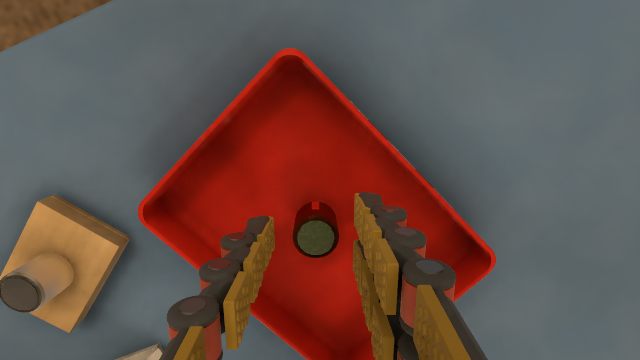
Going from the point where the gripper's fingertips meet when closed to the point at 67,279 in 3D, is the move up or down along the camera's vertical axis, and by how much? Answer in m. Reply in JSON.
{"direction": "down", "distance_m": 0.024}

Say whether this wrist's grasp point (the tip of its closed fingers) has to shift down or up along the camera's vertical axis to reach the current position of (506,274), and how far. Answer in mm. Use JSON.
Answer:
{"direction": "down", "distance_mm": 28}

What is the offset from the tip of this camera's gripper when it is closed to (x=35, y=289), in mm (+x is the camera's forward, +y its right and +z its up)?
(13, -144, -24)

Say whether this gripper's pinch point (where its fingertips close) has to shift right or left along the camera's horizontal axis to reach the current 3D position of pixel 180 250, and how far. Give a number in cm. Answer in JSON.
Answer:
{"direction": "left", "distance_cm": 7.1}

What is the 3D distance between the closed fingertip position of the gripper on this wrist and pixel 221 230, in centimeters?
7.1

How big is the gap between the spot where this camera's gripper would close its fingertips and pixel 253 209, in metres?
0.056

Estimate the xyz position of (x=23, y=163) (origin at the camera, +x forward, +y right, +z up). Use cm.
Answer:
(20.2, -17.3, 1.0)

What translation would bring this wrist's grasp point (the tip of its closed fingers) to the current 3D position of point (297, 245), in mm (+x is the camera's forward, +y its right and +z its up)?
(12, -8, -1)

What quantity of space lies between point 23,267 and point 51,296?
0.021 meters

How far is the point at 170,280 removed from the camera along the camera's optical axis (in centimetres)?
22.1

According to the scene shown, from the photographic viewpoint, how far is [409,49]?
18.8cm

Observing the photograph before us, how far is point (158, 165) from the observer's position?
0.203 metres

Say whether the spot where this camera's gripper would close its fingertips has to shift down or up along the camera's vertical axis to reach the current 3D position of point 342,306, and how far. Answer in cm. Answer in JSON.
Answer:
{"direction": "down", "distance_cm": 4.8}

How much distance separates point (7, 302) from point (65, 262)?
3.0 centimetres

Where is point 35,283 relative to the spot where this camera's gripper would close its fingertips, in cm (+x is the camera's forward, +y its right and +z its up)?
(1.3, -14.4, -2.0)

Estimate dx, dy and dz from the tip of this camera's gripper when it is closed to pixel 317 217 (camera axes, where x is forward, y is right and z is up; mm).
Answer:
(9, 2, 14)

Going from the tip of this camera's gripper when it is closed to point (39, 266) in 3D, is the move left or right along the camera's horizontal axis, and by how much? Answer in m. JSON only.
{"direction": "left", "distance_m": 0.148}

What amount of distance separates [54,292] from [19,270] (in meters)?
0.020

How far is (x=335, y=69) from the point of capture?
7.49 inches

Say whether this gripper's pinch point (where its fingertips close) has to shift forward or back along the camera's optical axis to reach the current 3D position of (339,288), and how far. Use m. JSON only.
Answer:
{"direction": "forward", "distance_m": 0.054}
